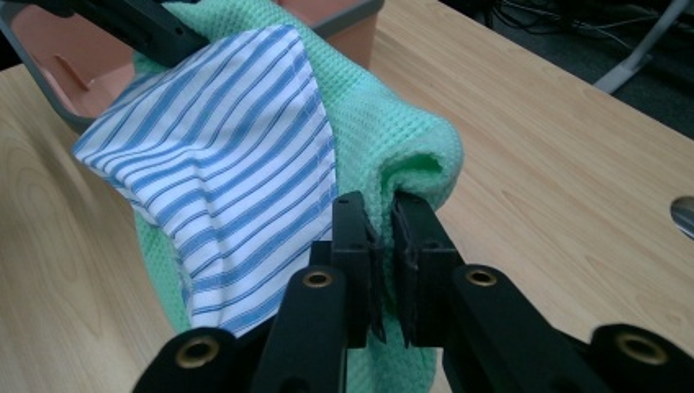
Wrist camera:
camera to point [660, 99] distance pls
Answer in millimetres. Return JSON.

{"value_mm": 1315}

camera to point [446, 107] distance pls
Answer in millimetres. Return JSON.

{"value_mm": 348}

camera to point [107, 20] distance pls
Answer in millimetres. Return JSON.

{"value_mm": 132}

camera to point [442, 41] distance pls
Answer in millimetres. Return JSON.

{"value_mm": 405}

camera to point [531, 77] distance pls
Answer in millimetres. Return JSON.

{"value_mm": 375}

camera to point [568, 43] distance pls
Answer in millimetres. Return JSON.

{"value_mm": 1517}

